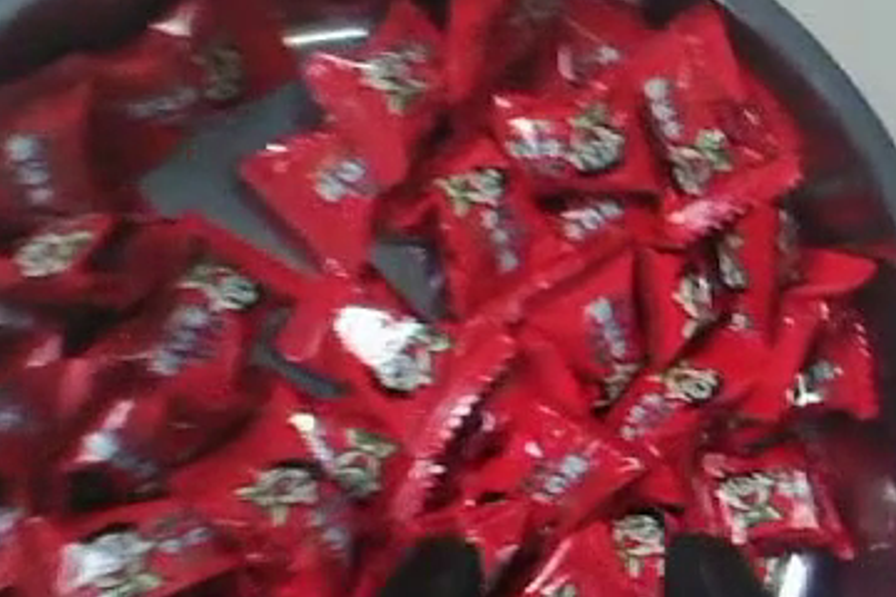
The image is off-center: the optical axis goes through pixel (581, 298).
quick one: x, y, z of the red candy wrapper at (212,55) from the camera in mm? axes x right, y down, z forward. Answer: (-73, -47, 243)
